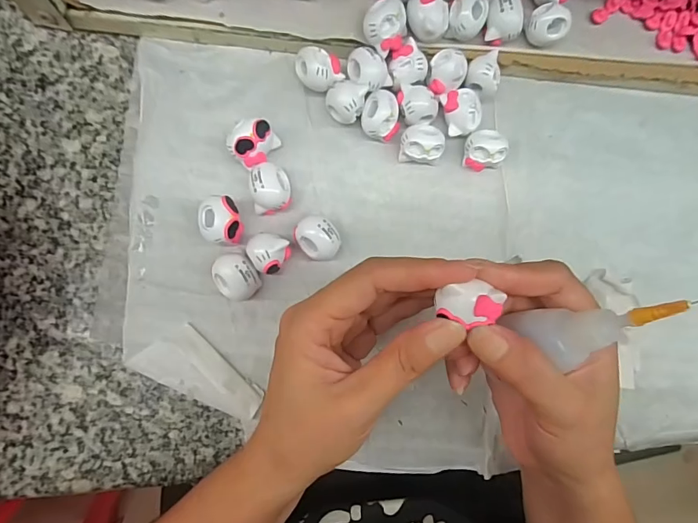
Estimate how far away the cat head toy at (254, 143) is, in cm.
23.3
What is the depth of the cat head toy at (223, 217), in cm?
23.2
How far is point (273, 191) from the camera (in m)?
0.227
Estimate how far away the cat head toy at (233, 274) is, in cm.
23.3
